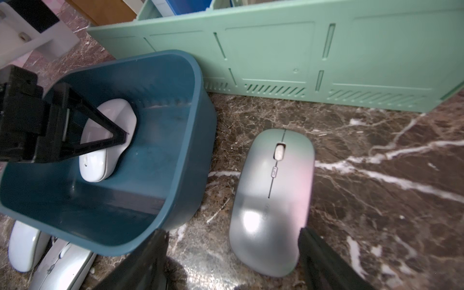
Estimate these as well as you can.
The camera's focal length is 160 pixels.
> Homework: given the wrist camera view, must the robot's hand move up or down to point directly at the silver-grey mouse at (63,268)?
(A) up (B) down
(B) down
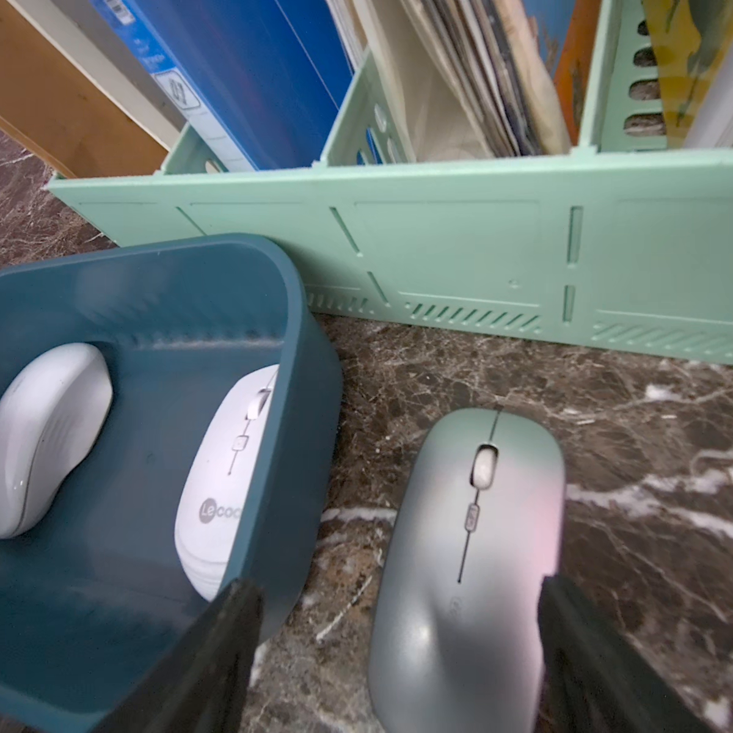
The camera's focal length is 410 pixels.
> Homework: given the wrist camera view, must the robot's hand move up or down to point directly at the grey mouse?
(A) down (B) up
(A) down
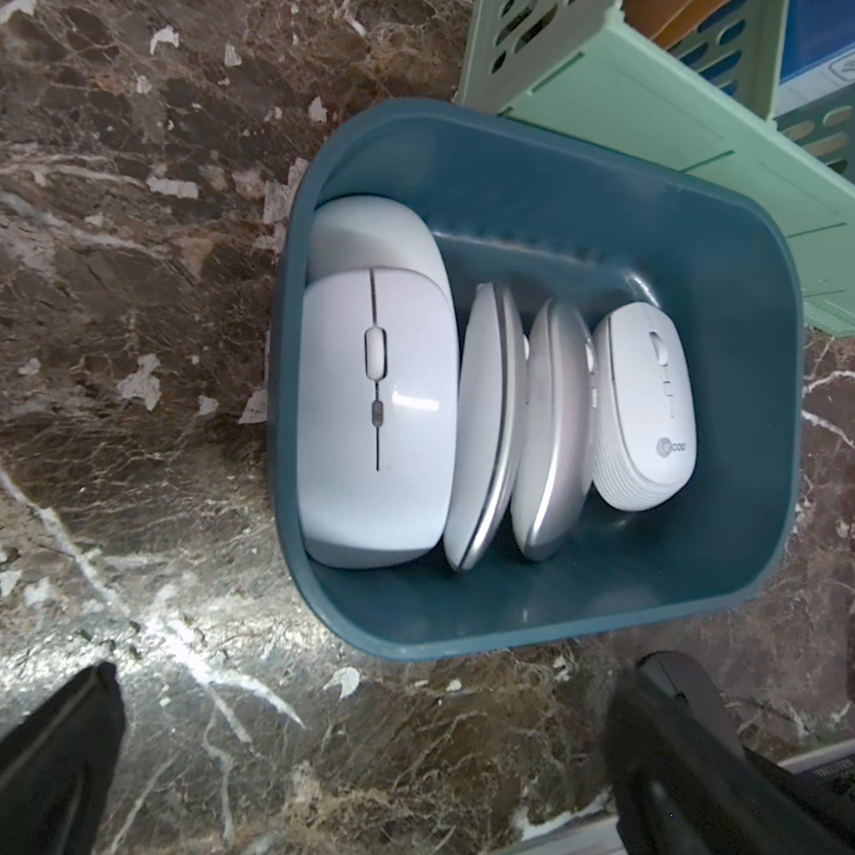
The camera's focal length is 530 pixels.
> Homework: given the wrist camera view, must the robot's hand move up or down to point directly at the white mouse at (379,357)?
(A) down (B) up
(B) up
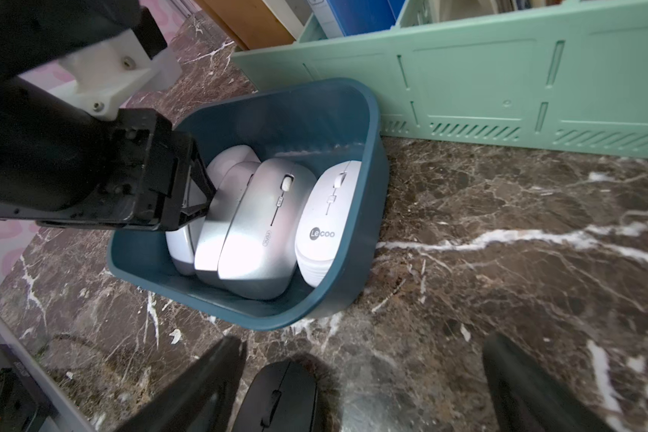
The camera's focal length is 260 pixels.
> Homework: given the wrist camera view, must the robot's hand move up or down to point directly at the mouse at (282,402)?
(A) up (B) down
(B) down
